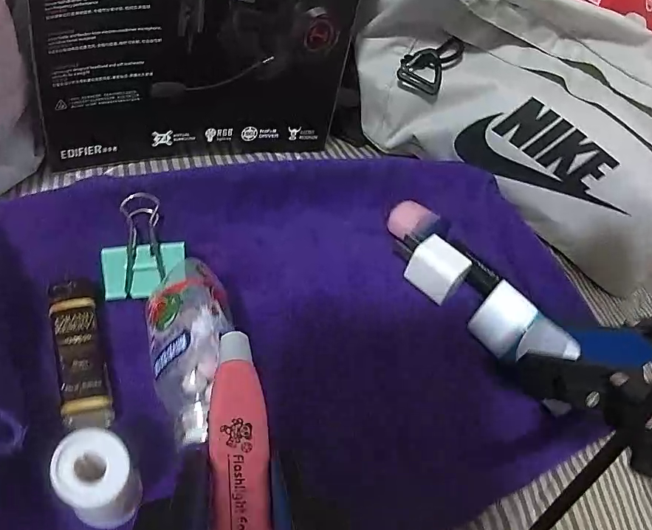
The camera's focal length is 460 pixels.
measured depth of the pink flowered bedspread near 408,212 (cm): No pink flowered bedspread in view
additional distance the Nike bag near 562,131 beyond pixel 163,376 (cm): 12.8
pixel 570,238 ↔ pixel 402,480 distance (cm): 25.0
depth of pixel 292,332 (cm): 22.3
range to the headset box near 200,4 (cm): 24.1
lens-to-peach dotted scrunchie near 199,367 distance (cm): Peach dotted scrunchie not found
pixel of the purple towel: 316,317
